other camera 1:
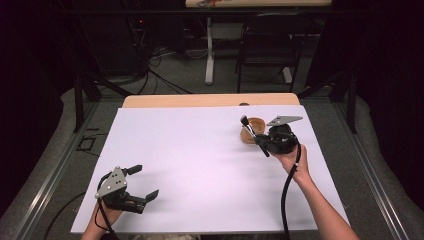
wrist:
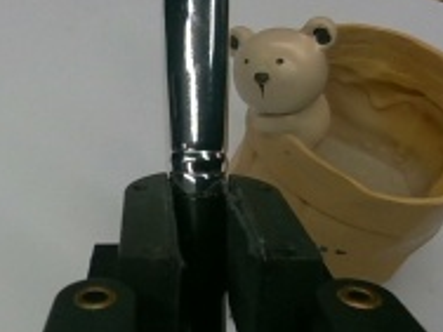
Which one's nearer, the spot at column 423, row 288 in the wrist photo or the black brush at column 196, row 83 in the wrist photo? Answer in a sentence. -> The black brush at column 196, row 83 in the wrist photo is nearer the lens.
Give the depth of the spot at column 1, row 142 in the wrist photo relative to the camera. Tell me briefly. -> 25.0 cm.
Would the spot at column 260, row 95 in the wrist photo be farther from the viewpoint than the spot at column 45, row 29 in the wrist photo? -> nope
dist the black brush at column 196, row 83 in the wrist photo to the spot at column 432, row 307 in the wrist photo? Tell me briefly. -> ~16.8 cm
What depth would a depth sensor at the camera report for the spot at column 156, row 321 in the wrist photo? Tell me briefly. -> About 6.9 cm.
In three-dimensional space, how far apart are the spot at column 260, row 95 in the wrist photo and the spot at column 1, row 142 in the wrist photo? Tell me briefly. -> Around 15.8 cm.
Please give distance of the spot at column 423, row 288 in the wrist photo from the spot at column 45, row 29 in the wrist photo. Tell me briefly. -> Best guess: 24.2 cm.
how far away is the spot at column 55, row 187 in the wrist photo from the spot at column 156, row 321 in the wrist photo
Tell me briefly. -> 18.1 cm or so.
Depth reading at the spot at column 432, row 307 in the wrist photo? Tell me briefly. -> About 21.4 cm.
